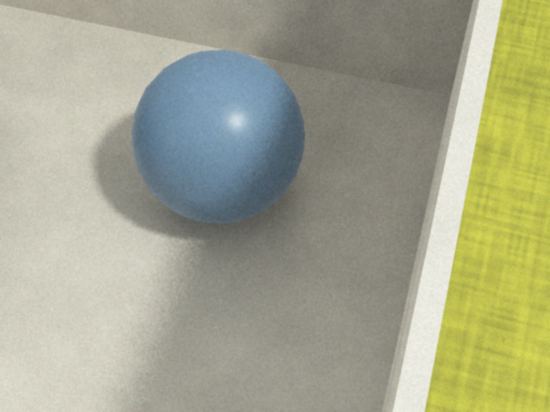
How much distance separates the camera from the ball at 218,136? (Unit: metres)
Depth: 0.347 metres.
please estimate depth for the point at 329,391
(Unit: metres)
It's about 0.353 metres away.
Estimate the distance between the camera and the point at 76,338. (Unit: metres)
About 0.364 metres.
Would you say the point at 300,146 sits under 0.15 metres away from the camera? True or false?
False
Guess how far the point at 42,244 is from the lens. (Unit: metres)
I'd say 0.389 metres.
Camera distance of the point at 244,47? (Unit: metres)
I'd say 0.451 metres.
